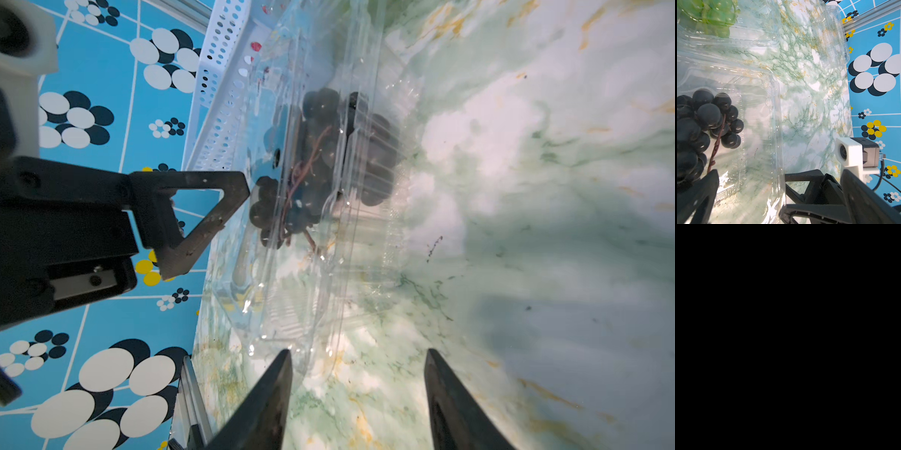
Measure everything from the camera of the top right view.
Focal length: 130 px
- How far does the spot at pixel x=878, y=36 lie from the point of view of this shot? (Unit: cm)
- The spot at pixel x=878, y=36 sits about 61.7 centimetres away.
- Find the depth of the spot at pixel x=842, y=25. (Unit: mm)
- The camera is 633 millimetres from the spot at pixel x=842, y=25.
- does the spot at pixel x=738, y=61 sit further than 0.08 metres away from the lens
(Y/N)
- Y
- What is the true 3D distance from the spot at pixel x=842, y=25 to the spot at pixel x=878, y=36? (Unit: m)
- roughly 0.172 metres
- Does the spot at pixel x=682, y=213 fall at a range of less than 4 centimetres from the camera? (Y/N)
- N
